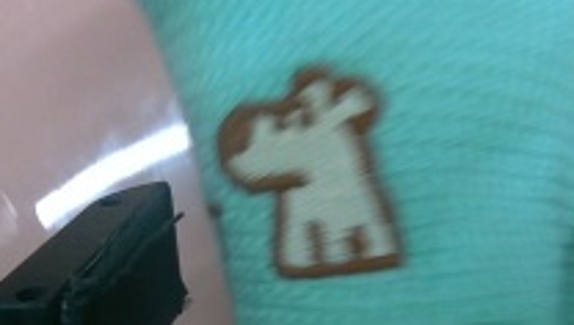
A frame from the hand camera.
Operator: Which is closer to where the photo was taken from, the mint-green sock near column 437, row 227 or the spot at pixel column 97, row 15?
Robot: The mint-green sock near column 437, row 227 is the nearer one.
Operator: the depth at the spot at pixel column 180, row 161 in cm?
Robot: Close to 13.1 centimeters.
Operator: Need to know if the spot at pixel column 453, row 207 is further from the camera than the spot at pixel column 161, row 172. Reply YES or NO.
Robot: NO.
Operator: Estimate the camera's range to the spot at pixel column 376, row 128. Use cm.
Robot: Looks like 7.4 centimeters.
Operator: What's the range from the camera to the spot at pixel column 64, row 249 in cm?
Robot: 8.1 centimeters or so.
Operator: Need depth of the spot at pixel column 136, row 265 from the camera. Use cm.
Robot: Around 8.8 centimeters.
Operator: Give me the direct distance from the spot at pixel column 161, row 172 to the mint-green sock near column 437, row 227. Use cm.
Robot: Around 7.5 centimeters, point to point.
